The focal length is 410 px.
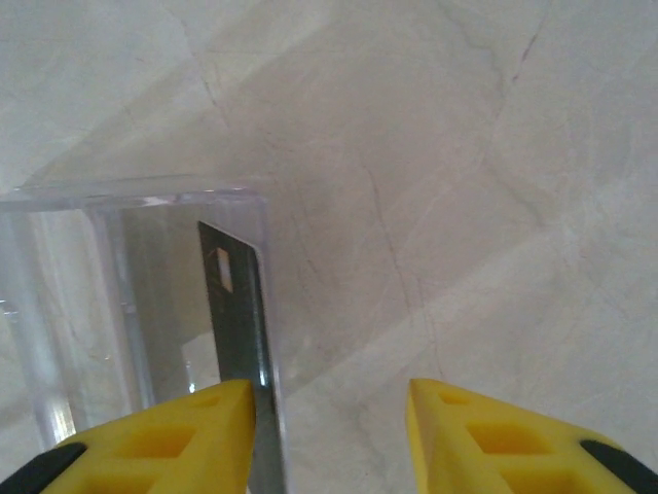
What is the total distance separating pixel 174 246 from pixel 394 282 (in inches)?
3.28

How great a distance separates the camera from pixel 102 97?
12.9 cm

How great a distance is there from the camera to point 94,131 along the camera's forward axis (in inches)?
5.16

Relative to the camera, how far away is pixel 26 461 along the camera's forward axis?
0.153 m

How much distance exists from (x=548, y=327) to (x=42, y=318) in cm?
20.0

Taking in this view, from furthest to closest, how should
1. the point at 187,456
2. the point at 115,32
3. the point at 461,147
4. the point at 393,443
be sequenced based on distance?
the point at 393,443 > the point at 461,147 > the point at 115,32 > the point at 187,456

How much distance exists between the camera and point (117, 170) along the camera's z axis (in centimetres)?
13.5

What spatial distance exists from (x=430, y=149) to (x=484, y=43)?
41 mm

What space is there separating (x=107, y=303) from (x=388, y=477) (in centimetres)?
13.9

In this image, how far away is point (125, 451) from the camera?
2.55 inches

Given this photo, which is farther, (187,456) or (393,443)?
(393,443)

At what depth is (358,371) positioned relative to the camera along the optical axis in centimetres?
16.5

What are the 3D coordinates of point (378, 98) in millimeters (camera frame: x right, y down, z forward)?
(19, -53, 142)

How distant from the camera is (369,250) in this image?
154 mm

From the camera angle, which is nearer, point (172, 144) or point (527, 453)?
point (527, 453)

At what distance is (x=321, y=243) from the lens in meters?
0.151

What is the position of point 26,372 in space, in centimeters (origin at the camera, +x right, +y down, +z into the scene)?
(-10.8, 4.5, 14.5)

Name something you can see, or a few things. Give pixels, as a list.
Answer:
- clear plastic box (62, 309)
- thin grey upright card (235, 309)
